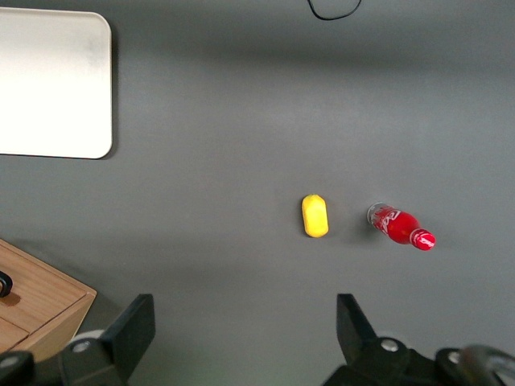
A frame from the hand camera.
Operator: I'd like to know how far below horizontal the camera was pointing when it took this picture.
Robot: 83 degrees.
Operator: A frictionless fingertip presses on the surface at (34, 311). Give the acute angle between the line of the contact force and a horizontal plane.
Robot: 1 degree.
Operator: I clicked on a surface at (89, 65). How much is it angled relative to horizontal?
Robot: 1 degree.
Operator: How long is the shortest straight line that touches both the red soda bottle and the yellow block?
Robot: 78 mm.
